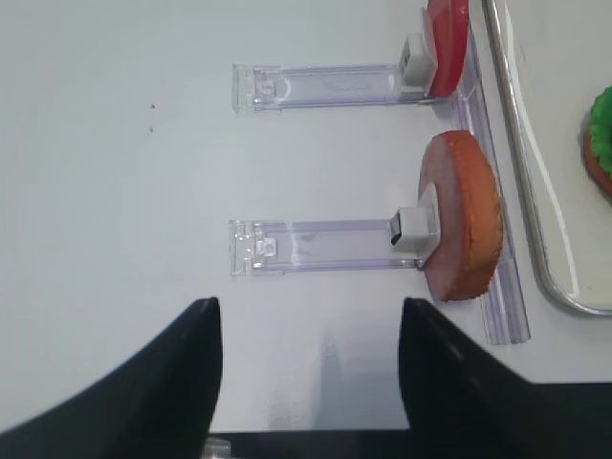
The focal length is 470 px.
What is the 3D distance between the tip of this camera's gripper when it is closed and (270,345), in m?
0.18

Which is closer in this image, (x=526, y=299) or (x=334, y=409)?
(x=334, y=409)

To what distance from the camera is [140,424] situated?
68 mm

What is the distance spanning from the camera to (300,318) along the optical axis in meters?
0.30

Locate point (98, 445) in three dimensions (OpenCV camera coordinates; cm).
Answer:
(-2.7, 3.0, 6.0)

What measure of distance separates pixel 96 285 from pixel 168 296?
0.161ft

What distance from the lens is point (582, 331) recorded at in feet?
0.96

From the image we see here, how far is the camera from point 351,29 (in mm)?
378

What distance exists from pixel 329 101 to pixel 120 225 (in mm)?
175

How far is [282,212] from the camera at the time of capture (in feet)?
1.07

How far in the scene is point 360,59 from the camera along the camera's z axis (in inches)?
14.48

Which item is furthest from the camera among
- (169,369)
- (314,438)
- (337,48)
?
(337,48)

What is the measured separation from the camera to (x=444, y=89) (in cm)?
31.5

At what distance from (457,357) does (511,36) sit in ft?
1.15

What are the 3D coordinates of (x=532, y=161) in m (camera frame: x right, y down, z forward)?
(0.159, -0.033, 0.333)

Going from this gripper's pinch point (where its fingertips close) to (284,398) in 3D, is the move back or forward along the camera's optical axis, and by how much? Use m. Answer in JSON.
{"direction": "forward", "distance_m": 0.162}

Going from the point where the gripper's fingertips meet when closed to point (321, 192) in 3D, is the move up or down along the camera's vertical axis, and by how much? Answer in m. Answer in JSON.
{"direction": "up", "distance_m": 0.039}

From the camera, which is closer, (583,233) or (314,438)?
(314,438)

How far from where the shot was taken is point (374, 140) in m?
0.34

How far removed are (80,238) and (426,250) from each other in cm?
22.9

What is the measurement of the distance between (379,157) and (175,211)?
0.15 m

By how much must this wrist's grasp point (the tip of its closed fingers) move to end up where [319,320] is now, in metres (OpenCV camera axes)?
(0.007, 0.044, 0.177)

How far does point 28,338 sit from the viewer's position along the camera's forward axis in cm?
29.8

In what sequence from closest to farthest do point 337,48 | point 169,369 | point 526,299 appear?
point 169,369
point 526,299
point 337,48

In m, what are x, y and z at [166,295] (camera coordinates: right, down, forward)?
(-0.091, 0.056, 0.305)

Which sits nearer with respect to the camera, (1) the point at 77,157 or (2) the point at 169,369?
(2) the point at 169,369

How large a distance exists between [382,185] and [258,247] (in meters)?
0.10
